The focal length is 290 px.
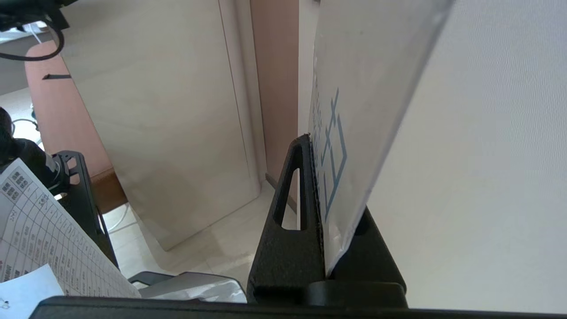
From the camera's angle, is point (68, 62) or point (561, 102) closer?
point (561, 102)

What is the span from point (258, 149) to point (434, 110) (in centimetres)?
89.7

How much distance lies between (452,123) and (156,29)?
0.612 m

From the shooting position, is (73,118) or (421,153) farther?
(73,118)

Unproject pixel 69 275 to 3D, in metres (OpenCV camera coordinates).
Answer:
(-0.232, 0.125, 0.305)

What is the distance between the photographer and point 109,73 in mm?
603

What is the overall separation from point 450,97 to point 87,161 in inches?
35.23

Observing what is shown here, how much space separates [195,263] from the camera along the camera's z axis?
42.70 inches

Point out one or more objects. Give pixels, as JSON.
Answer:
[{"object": "card", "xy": [354, 110]}]

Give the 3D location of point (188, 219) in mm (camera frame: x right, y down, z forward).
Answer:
(-359, 221, 1075)

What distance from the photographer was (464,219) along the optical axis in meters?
0.325

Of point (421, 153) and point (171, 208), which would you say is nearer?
point (421, 153)

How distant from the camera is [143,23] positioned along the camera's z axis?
59.2 cm

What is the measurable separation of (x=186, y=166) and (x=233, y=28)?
439mm

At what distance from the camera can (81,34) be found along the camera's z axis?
1.761 ft

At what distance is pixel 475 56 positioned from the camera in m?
0.223

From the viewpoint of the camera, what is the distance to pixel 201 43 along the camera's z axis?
0.695 metres

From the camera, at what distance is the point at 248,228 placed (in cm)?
117.0
